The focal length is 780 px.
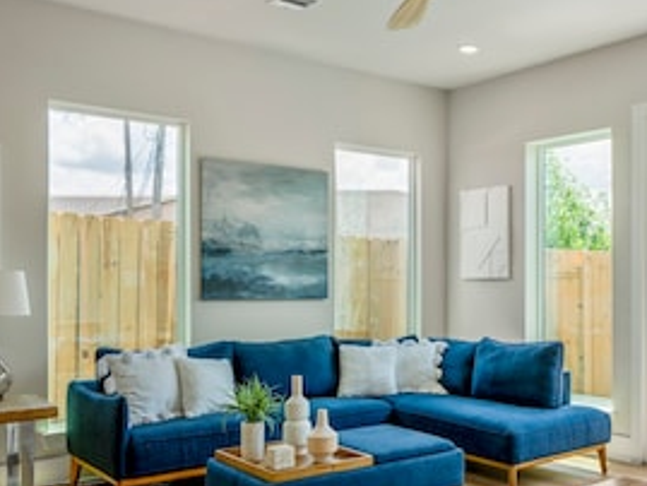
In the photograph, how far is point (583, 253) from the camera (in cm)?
552

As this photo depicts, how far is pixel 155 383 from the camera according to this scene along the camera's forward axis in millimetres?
4718

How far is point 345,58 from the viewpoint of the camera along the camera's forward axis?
6003 millimetres

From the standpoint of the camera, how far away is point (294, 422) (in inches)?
146

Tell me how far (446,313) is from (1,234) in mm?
3367

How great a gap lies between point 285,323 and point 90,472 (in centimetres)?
161

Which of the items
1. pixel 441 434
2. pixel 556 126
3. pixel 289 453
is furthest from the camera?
pixel 556 126

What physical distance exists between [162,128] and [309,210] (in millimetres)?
1153

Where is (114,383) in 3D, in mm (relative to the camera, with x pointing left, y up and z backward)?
(1120, -795, -4673)

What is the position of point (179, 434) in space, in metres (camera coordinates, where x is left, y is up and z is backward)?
(0.76, -1.07, -4.54)

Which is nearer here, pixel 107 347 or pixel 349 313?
pixel 107 347

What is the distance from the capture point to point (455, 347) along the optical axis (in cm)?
566

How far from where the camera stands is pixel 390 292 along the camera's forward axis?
651 cm

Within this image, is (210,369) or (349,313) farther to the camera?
(349,313)

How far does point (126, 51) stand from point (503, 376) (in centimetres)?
323

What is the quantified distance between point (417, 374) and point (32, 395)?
2.38 meters

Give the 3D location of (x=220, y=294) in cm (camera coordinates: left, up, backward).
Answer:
(67, -37, -565)

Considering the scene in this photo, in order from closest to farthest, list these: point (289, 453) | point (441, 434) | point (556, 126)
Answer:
1. point (289, 453)
2. point (441, 434)
3. point (556, 126)

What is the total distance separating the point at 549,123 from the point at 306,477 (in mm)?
3519

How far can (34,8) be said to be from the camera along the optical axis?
16.9 ft

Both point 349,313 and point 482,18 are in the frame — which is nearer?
point 482,18

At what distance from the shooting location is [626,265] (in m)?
5.06

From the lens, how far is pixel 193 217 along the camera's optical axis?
5.62 metres
